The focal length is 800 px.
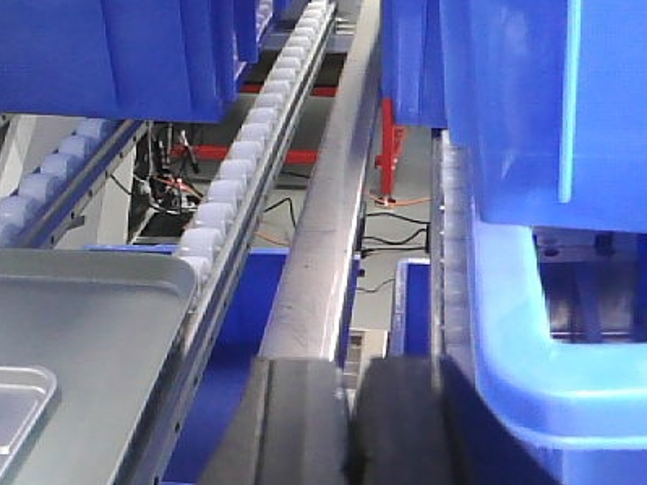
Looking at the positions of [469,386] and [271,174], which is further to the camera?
[271,174]

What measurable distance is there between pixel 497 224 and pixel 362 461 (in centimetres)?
18.0

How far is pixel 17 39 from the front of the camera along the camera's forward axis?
66.6 centimetres

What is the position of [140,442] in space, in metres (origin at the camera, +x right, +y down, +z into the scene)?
(-0.085, 0.093, 0.384)

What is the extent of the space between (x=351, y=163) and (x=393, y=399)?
0.557 m

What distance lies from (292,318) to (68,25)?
1.125 ft

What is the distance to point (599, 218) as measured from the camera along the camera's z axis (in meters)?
0.254

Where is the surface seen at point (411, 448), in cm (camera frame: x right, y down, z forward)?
(1.0, 2.3, 9.2)

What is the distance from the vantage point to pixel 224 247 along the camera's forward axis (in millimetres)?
533

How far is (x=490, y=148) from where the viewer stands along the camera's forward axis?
26.3cm

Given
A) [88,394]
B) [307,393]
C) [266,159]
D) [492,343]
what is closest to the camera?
[307,393]

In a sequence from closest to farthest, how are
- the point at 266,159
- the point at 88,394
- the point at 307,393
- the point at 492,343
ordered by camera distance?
1. the point at 307,393
2. the point at 492,343
3. the point at 88,394
4. the point at 266,159

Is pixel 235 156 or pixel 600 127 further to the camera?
pixel 235 156

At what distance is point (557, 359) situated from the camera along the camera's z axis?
0.667 feet

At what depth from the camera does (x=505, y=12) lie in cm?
24.0

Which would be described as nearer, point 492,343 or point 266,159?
point 492,343

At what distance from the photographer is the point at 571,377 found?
0.198m

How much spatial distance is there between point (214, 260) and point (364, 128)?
0.250 m

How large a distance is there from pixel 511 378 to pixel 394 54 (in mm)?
444

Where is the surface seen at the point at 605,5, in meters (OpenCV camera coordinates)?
(0.079, -0.067, 0.221)

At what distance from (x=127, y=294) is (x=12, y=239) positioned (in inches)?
6.58

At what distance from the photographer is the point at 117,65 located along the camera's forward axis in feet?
2.161

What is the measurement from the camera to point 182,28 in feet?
2.105
